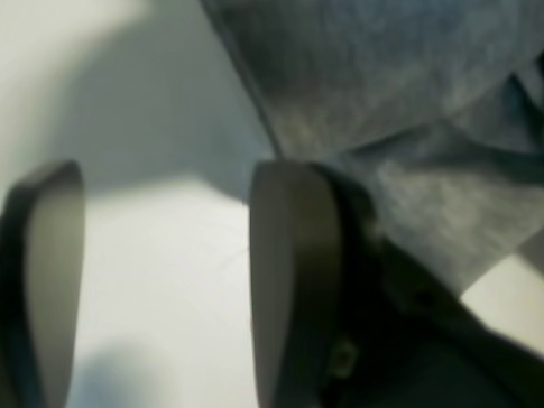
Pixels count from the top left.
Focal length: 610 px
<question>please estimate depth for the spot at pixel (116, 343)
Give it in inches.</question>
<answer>I'd estimate 5.8in.</answer>
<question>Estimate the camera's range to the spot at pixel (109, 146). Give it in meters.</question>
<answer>I'd estimate 0.161m.</answer>
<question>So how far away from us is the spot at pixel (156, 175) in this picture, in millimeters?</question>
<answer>The depth is 162mm.</answer>
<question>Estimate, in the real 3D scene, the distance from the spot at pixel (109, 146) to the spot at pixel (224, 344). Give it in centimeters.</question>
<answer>roughly 6.1cm</answer>
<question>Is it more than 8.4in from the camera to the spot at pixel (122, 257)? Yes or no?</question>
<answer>No.</answer>
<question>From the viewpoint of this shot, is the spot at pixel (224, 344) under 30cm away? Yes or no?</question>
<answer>Yes.</answer>
